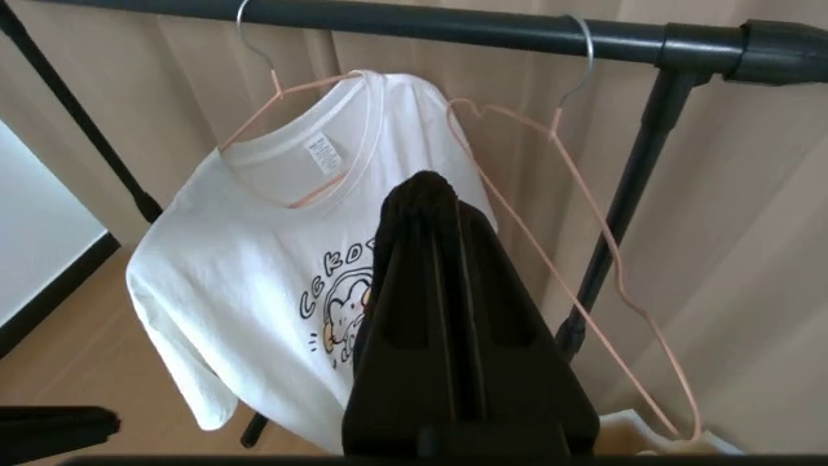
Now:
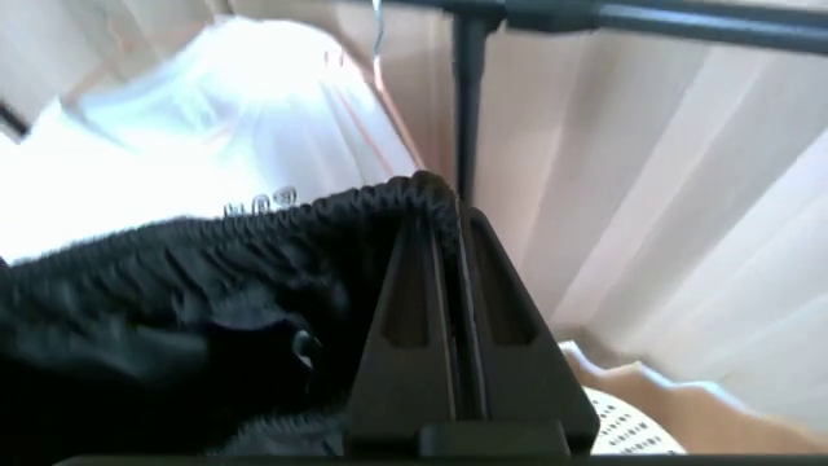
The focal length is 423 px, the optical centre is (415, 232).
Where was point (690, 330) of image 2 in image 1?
[775, 402]
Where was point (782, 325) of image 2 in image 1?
out of view
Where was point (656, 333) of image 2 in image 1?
[734, 403]
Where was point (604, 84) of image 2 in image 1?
[708, 144]
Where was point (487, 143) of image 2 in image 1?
[575, 199]
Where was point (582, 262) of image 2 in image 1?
[659, 323]
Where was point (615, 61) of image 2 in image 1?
[723, 121]
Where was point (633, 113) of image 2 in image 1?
[736, 171]
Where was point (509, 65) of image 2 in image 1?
[612, 124]
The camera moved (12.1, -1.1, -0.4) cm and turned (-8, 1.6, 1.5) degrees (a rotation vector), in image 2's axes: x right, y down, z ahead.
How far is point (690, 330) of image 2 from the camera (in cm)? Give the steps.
In image 1: (775, 402)
Lens distortion: small
With the camera's turn undone = (775, 402) rotated by (8, -1.6, -1.5) degrees = (744, 325)
Shift in x = 744 - 690 = 54 px
Pixels from centre = 744 - 415 = 329 px
Depth = (focal length * move right - pixels from centre * move ahead) / shift = (423 * 12.1 - 329 * (-0.4)) / 54 = (5118.3 - (-131.6)) / 54 = 5249.9 / 54 = 97.2 cm
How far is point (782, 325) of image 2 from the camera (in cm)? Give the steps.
In image 1: out of view, so can't triangulate
Estimated depth: about 83.7 cm
